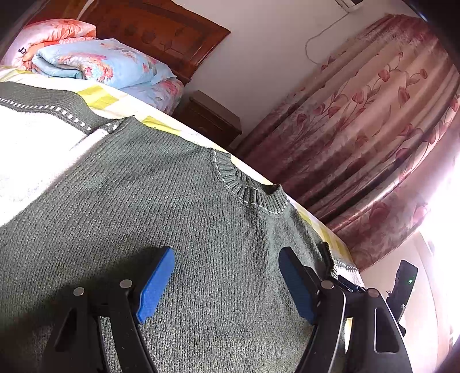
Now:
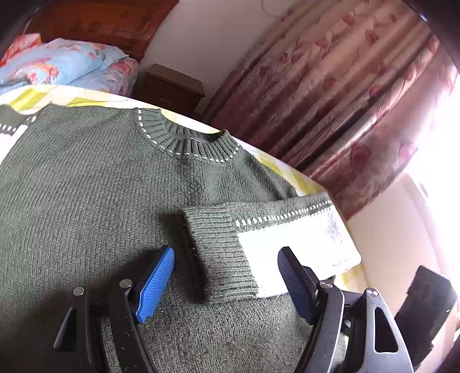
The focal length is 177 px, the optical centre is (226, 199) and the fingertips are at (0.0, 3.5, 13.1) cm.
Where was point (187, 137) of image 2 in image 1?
[252, 187]
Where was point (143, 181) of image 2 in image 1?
[223, 223]
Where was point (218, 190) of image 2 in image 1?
[273, 239]
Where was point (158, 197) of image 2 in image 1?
[234, 239]
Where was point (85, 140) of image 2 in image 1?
[171, 170]
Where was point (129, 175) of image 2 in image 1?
[212, 216]
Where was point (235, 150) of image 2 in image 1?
[285, 204]
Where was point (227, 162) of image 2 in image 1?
[279, 214]
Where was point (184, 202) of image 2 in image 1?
[253, 246]
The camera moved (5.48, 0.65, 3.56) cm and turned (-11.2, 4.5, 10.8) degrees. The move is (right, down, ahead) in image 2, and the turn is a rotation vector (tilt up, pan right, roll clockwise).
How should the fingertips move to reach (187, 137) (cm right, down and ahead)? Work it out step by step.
In image 1: (252, 187)
Lens distortion: small
Corrected for the turn = (252, 187) rotated by (11.2, -4.5, -10.8) degrees = (233, 148)
Disparity in x = 233 - 187 = 46 px
Pixels from centre = 233 - 226 = 7 px
Depth = (focal length * move right - pixels from centre * move ahead) / disparity = (177 * 5.48 - 7 * 3.56) / 46 = (969.96 - 24.92) / 46 = 945.04 / 46 = 20.5 cm
Right of the camera: about -4.8 cm
Down from the camera: about -7.7 cm
From the fingertips = (right, down, depth) - fingertips = (-4.8, -7.7, 20.5) - (0.0, 3.5, 13.1) = (-4.8, -11.2, 7.4) cm
Would the fingertips close on that exact spot? no
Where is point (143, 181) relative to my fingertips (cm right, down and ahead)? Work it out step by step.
In image 1: (223, 223)
Lens distortion: too large to triangulate
Estimated depth: about 13.7 cm
Right of the camera: about -7.0 cm
Down from the camera: about -1.5 cm
From the fingertips = (right, down, depth) - fingertips = (-7.0, -1.5, 13.7) - (0.0, 3.5, 13.1) = (-7.0, -5.0, 0.6) cm
Would the fingertips close on that exact spot? no
